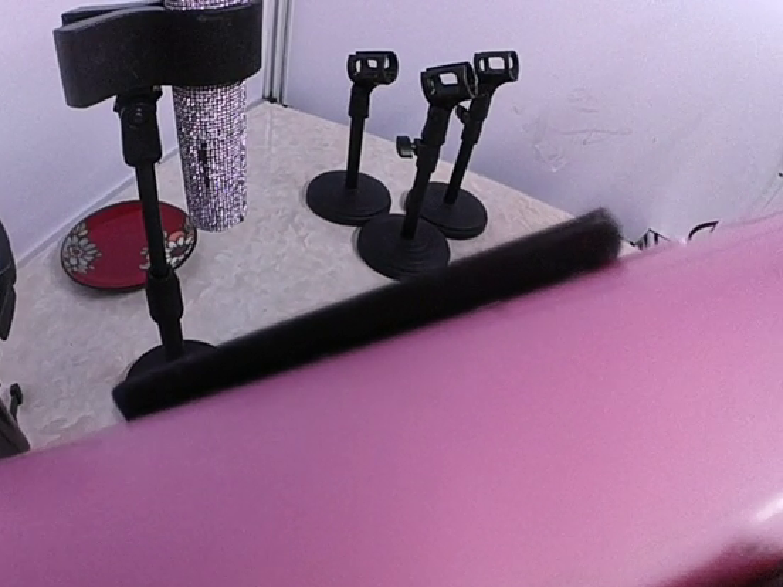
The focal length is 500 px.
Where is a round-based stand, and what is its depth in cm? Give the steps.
Pixel: (346, 206)
Endpoints: (306, 192), (391, 204)
Size in pixels = √((391 - 306)² + (204 - 192)²) = 86 px
Physical size ≈ 11.0 cm
Depth = focal length × physical size / size in pixels = 500 × 11.0 / 86 = 64.0 cm
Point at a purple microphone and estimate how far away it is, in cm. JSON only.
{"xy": [210, 114], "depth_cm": 22.9}
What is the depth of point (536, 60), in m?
0.643
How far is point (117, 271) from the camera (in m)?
0.511
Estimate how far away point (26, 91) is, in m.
0.432
